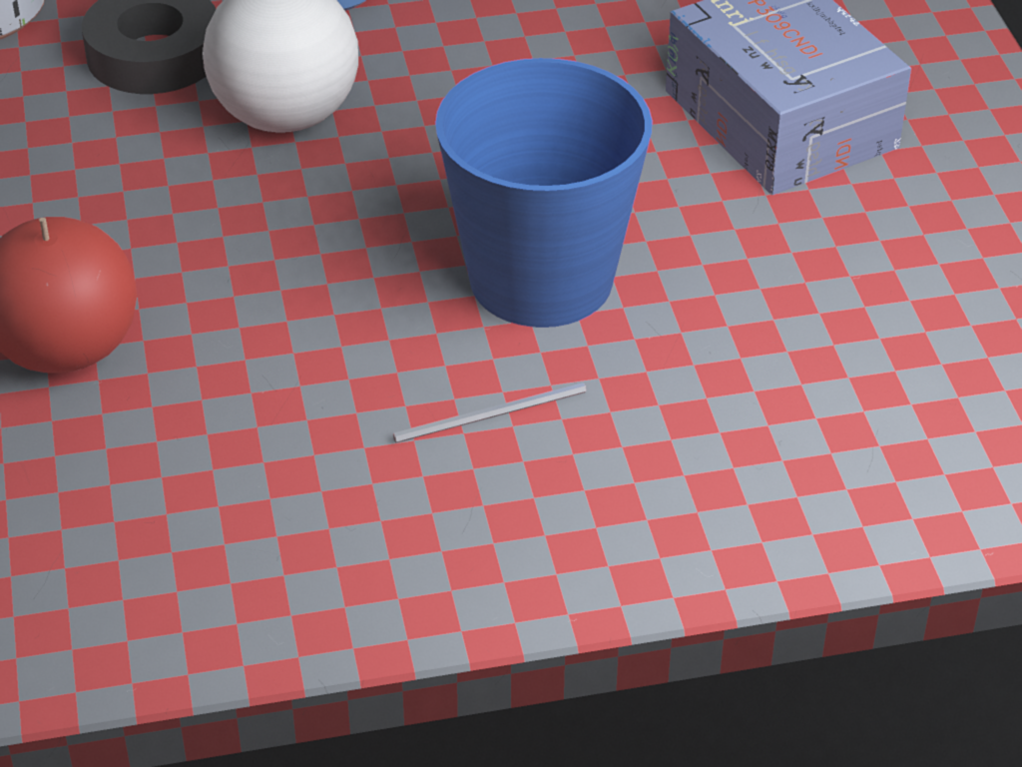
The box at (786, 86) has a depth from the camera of 102cm.
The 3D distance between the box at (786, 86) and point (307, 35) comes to 22cm.
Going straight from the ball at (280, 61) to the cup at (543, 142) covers 13cm.
